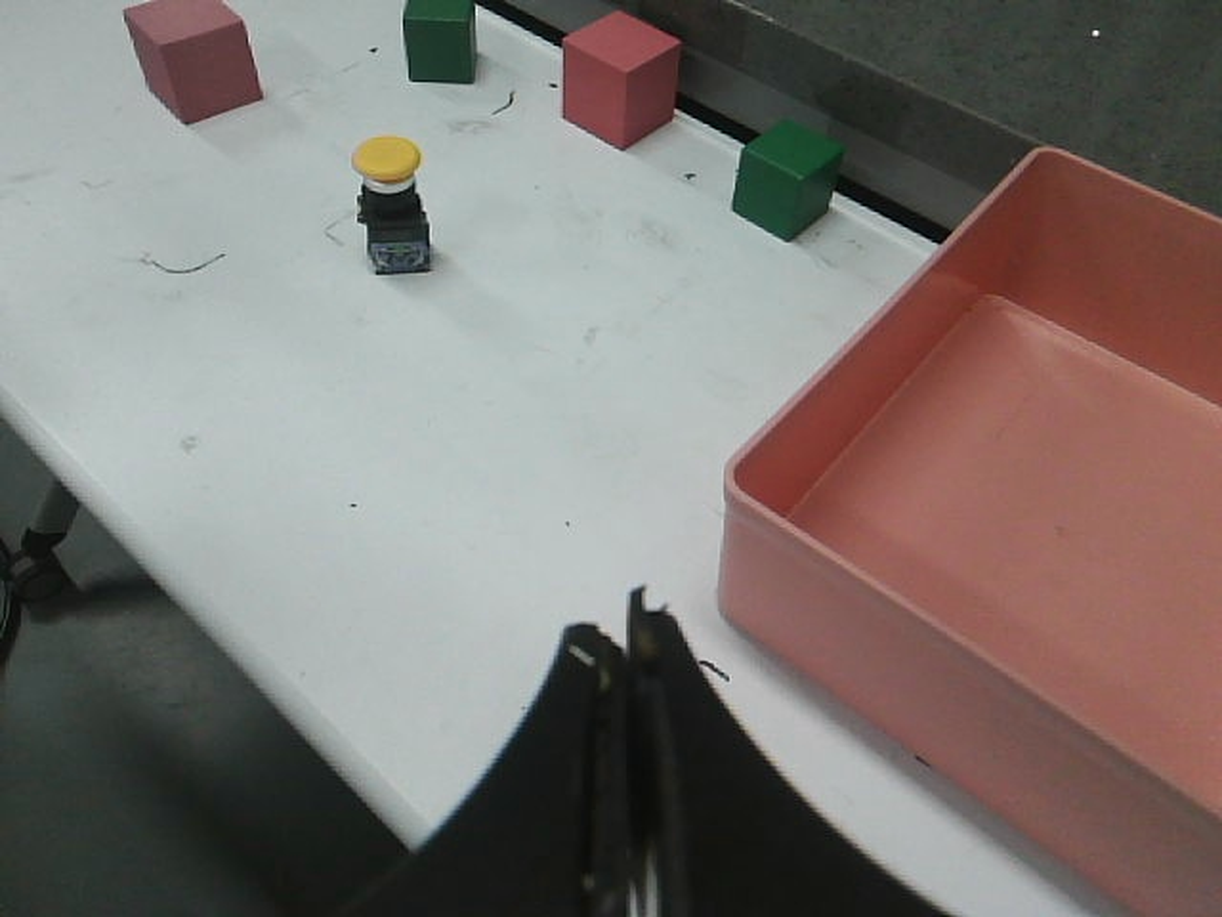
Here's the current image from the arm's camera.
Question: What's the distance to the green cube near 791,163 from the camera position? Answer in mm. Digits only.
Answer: 588

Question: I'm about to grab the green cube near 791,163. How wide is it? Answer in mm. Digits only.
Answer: 65

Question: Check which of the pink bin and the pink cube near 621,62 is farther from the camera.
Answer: pink cube

